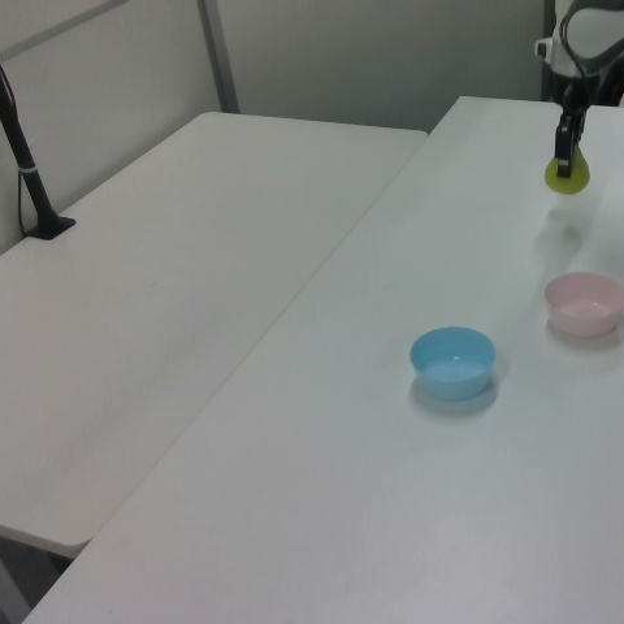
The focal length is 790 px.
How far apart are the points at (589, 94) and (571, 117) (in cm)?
4.6
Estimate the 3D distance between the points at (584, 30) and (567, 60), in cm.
14.7
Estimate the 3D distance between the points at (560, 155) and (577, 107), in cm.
8.3
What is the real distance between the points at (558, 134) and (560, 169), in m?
0.082
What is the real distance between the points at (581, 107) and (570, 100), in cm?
2.3
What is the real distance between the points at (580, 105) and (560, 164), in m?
0.108
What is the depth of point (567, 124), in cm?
130.0
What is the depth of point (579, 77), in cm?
126.6
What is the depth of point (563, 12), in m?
1.206
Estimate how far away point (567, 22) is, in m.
1.119
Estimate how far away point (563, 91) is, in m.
1.283
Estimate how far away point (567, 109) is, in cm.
129.7
